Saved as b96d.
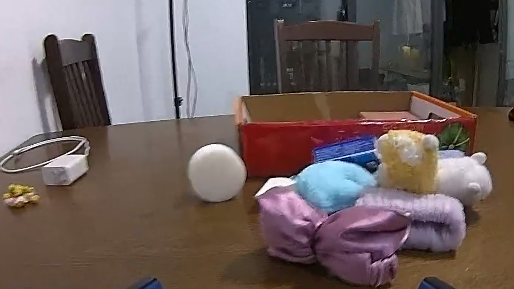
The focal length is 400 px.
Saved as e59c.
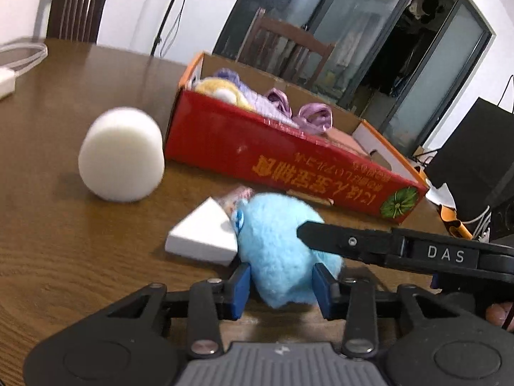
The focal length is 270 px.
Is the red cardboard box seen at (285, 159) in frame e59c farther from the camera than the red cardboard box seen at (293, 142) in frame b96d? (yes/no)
no

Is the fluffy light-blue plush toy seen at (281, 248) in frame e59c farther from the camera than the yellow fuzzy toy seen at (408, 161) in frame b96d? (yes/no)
no

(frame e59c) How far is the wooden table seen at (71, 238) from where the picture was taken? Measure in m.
0.122 meters

